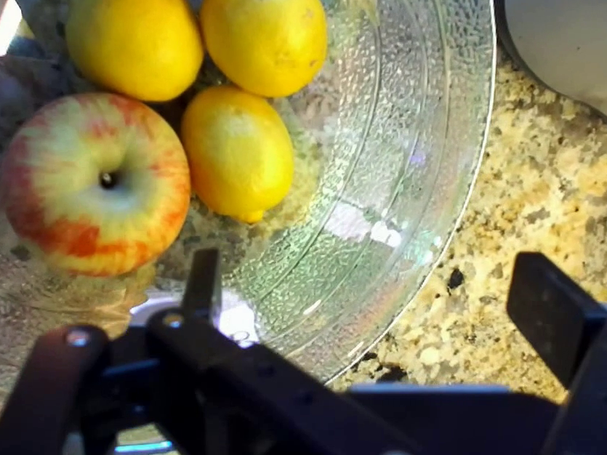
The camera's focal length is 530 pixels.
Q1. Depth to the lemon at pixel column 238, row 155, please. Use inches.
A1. About 9.9 inches.

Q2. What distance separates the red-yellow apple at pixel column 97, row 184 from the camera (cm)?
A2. About 22.0 centimetres.

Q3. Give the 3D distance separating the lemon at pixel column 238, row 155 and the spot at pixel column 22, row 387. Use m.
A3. About 0.173 metres.

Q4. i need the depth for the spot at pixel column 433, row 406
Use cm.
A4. About 9.4 centimetres.

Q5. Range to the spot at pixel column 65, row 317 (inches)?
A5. About 11.0 inches.

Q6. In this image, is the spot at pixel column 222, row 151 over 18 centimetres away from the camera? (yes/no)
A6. Yes.

